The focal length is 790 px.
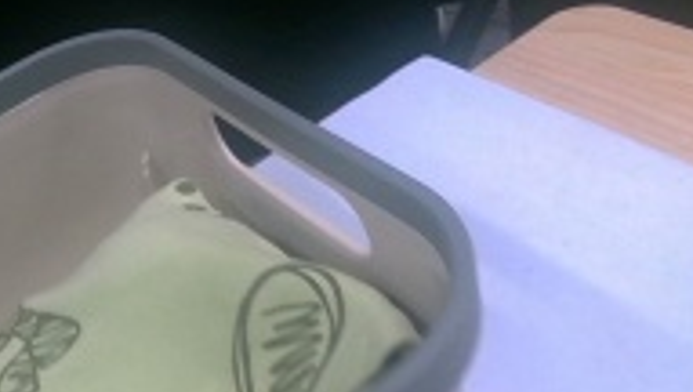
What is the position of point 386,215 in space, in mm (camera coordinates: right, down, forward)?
(9, 5, 188)

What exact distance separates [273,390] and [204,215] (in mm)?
61

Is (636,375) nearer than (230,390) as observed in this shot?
No

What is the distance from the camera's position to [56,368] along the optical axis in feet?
0.71

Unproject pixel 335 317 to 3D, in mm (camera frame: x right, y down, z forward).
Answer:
(-3, 31, 198)

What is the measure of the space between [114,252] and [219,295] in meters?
0.04

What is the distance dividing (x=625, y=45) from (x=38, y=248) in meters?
0.29

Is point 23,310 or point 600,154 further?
point 600,154

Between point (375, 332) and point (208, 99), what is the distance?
0.10 meters

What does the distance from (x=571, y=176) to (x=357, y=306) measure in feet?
0.45

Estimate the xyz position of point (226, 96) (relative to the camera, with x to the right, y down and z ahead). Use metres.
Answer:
(-0.035, -0.029, 0.232)

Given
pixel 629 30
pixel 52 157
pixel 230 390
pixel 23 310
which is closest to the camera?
pixel 230 390

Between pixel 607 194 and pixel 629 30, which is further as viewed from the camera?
pixel 629 30

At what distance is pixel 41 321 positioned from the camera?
0.743 ft

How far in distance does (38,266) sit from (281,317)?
134mm

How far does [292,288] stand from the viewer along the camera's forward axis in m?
0.20

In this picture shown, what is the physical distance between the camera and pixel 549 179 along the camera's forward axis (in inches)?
12.00

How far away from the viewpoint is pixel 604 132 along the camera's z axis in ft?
1.05

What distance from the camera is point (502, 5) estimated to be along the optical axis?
56.78 inches

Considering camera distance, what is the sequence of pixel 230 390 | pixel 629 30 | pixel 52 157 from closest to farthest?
pixel 230 390 → pixel 52 157 → pixel 629 30

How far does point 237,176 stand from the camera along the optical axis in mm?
256

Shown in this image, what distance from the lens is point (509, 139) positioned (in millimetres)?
327

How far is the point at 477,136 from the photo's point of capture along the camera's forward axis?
13.10 inches
